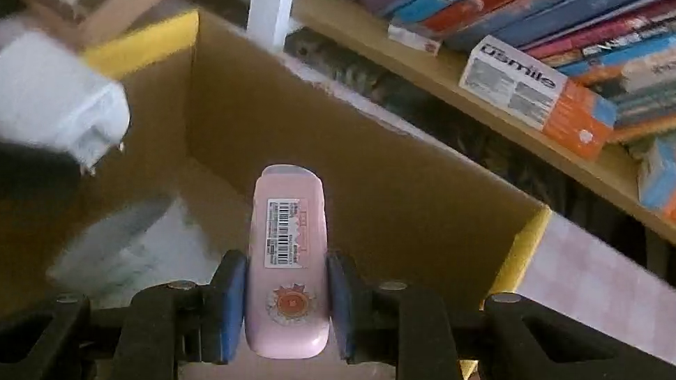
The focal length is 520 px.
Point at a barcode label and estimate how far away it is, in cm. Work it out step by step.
Position in the image: (283, 211)
Endpoints: (282, 267), (285, 198)
Span in pixels = √((285 - 282)² + (267 - 198)²) = 69 px
Real span ≈ 1.7 cm
Depth = focal length × real span / span in pixels = 520 × 1.7 / 69 = 12.8 cm
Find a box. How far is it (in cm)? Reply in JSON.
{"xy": [500, 73], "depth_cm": 43.1}
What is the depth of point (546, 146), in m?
0.417
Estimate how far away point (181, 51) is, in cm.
32.3
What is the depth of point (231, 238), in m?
0.338
